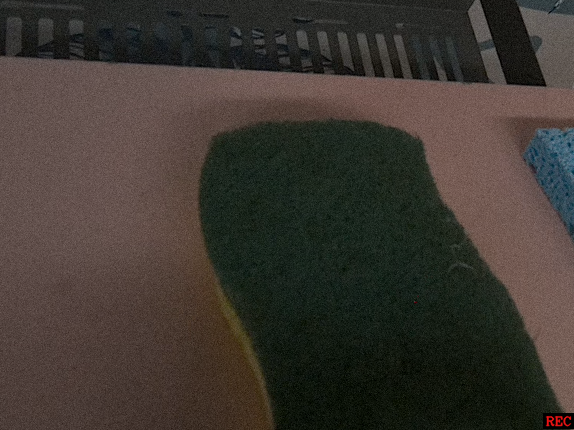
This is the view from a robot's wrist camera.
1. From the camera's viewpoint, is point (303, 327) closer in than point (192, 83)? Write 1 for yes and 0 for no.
1
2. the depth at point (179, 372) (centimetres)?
about 13.6 cm
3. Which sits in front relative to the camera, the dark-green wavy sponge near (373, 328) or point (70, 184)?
the dark-green wavy sponge near (373, 328)
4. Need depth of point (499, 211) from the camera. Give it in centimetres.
about 17.9 cm
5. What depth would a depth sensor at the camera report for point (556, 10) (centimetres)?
about 44.0 cm
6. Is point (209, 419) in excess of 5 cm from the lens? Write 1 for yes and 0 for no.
1
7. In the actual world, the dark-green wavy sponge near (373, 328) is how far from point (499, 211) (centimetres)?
about 9.0 cm
